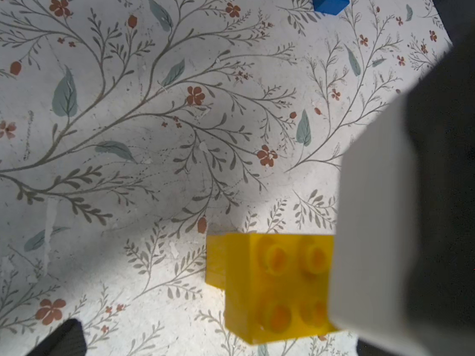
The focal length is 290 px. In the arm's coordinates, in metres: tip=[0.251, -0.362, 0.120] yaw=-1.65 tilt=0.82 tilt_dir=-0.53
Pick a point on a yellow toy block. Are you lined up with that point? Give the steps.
Yellow toy block: pixel (271, 270)
Going straight down, the gripper lands at: (152, 291)
Gap right in the picture ≈ 0.012 m
Gap up in the picture ≈ 0.019 m
Picture right, in the arm's axes = (cos(yaw), sin(yaw)) = (cos(-1.65), sin(-1.65)) = (-0.079, -0.997)
Picture up, in the arm's axes = (-sin(yaw), cos(yaw)) = (0.997, -0.079)
Move = gap right × picture right + gap up × picture up = 0.012 × (-0.079, -0.997) + 0.019 × (0.997, -0.079) = (0.018, -0.013) m
Goal = tip + move = (0.251, -0.362) + (0.018, -0.013) = (0.269, -0.375) m
Distance to move = √(0.018² + (-0.013)²) = 0.022 m
Lined up (within 0.02 m)? 0.022 ≥ 0.02, so no
